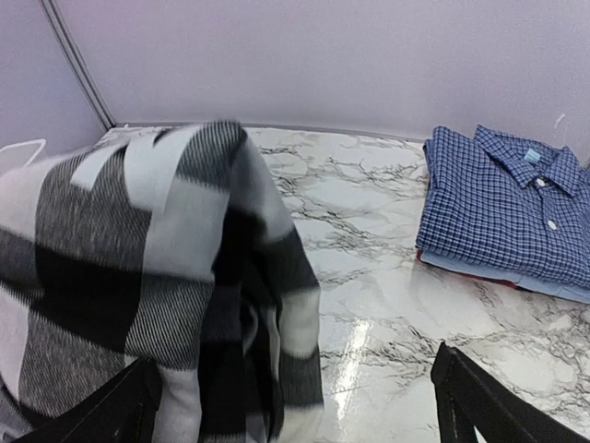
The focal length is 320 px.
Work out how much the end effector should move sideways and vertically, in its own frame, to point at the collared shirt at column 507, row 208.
24.4 centimeters right; 3.0 centimeters down
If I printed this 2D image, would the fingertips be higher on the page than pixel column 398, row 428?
yes
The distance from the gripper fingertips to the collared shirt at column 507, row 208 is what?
32.2 centimeters
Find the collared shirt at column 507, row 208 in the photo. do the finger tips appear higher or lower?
lower
